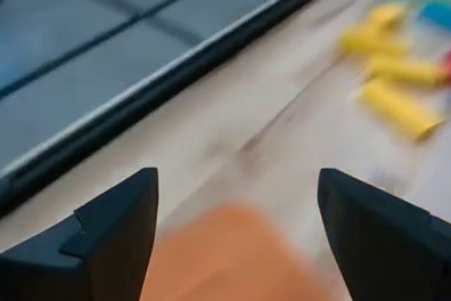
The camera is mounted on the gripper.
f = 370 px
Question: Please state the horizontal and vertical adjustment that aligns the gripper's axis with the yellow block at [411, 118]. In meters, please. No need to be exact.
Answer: Right by 0.18 metres / down by 0.06 metres.

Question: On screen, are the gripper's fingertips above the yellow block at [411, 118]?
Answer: No.

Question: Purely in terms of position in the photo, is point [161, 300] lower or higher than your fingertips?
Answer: Lower.

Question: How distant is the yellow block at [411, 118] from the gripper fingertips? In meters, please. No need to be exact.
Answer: Roughly 0.30 metres.

